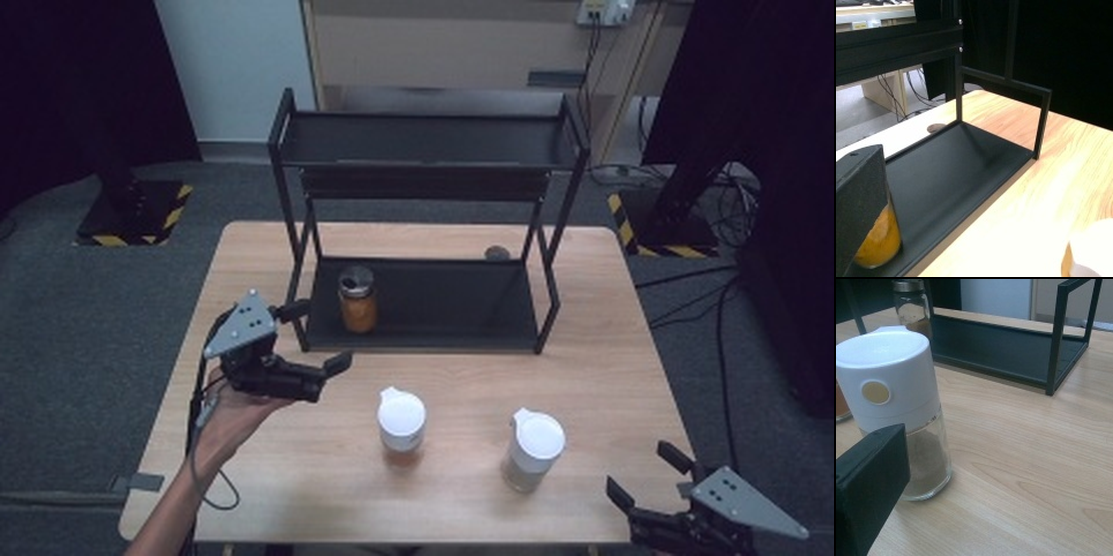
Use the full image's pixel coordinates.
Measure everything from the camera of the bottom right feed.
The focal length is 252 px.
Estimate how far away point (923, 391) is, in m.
0.155
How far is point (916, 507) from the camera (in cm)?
21.8
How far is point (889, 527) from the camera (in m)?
0.203
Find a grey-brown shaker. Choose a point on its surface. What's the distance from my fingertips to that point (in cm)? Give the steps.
Where the fingertips would meet: at (1016, 432), depth ≈ 11.2 cm
Grey-brown shaker: at (896, 406), depth ≈ 14.9 cm
Ahead = object depth - fingertip depth = 14.9 - 11.2 = 3.7 cm
Right of the fingertips ≈ -6.8 cm
Down from the fingertips ≈ -1.3 cm
Total distance = √(ahead² + right² + down²) = √(3.7² + (-6.8)² + (-1.3)²) = 7.8 cm
